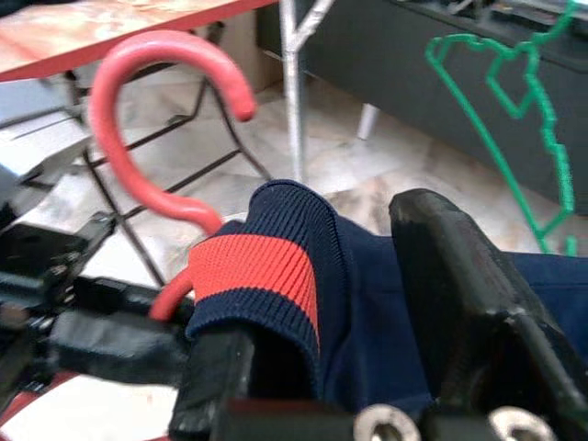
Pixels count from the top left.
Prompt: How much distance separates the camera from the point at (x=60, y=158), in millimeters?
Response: 123 millimeters.

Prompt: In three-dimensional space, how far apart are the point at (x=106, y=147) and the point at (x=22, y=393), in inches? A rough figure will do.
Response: 5 inches.

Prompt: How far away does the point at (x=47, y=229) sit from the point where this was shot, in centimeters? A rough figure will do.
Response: 15 centimeters.

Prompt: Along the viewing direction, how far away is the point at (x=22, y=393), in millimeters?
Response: 152 millimeters.

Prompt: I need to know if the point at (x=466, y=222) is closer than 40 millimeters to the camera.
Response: No.

